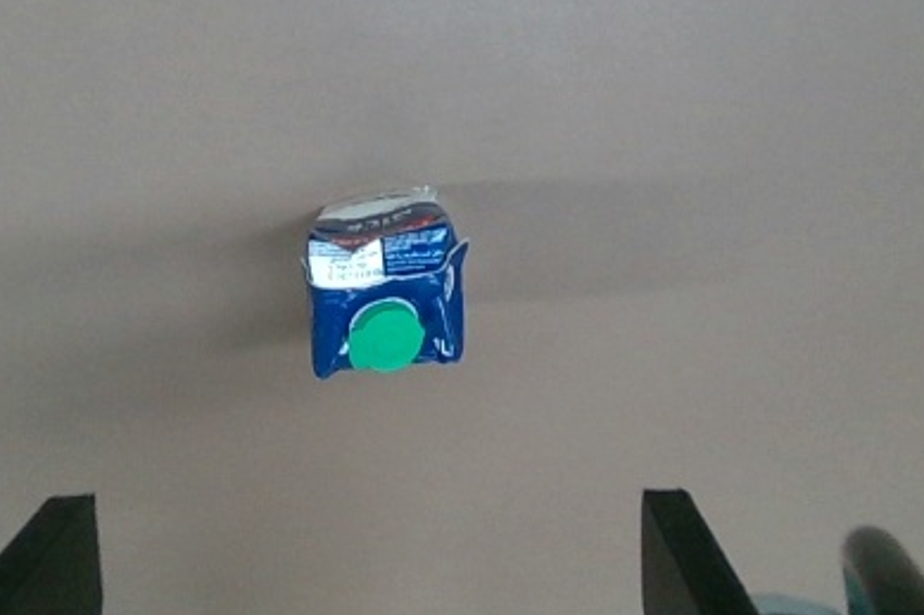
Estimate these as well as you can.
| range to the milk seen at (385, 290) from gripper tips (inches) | 9.8 |
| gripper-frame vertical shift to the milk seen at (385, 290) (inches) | 0.9 down |
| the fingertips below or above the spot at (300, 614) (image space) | above |
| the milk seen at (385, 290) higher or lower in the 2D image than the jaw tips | higher |
